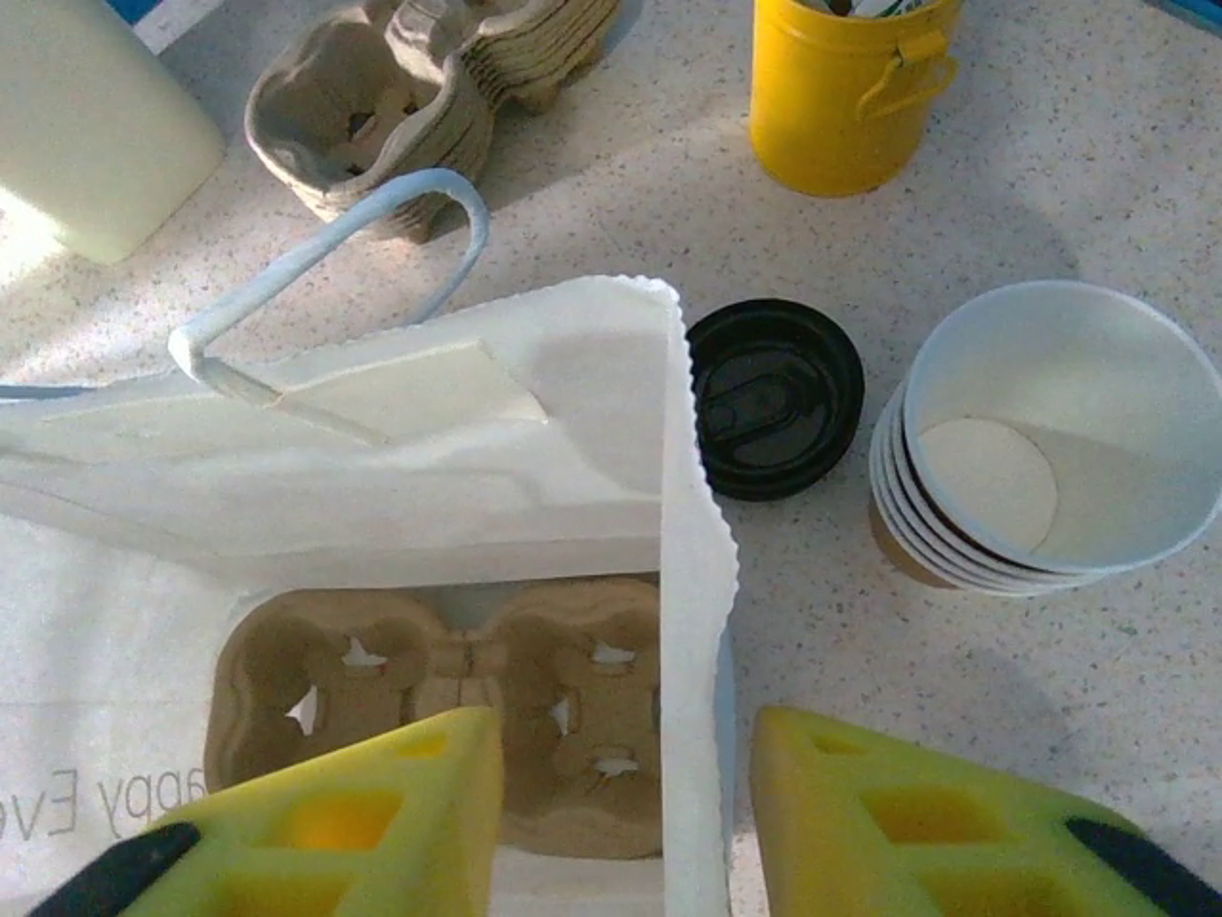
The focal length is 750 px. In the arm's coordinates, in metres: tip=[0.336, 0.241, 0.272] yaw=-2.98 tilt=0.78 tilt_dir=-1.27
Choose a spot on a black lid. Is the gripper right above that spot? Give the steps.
Black lid: pixel (778, 381)
Going straight down, the gripper lands at: (704, 716)
Error right in the image ≈ 0.041 m
Error up in the image ≈ 0.148 m
Image right, in the arm's axes = (cos(yaw), sin(yaw)) = (cos(-2.98), sin(-2.98)) = (-0.987, -0.161)
Image up, in the arm's axes = (-sin(yaw), cos(yaw)) = (0.161, -0.987)
Move = error right * image right + error up * image up = 0.041 * (-0.987, -0.161) + 0.148 * (0.161, -0.987) = (-0.017, -0.153) m
New position = tip + move = (0.336, 0.241) + (-0.017, -0.153) = (0.319, 0.088) m
Length of the move = sqrt((-0.017)^2 + (-0.153)^2) = 0.154 m
Lined up (within 0.02 m)? 0.154 >= 0.02, so no
